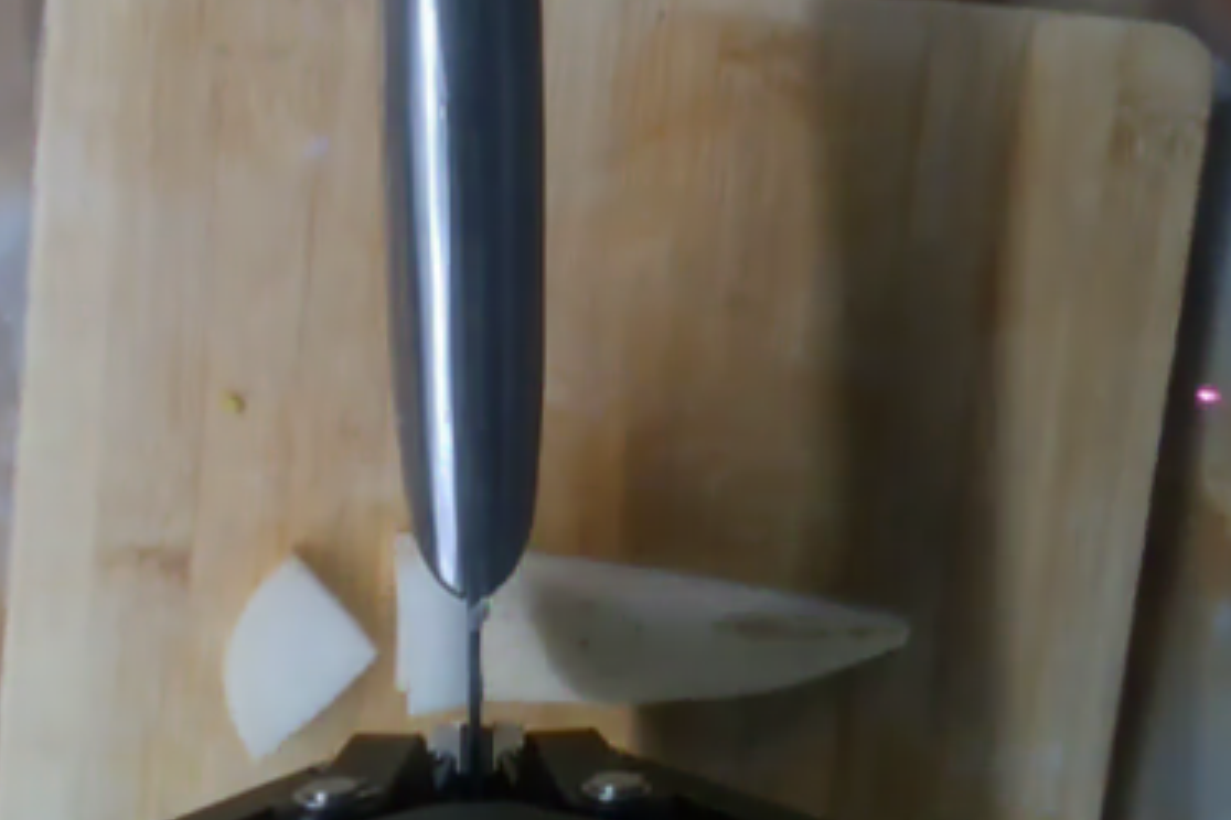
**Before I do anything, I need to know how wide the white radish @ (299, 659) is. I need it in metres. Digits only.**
0.032

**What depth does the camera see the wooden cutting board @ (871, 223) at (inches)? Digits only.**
12.0

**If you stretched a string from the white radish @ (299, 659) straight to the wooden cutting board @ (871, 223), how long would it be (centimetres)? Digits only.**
14.9

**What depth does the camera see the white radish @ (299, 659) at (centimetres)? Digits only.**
31.3

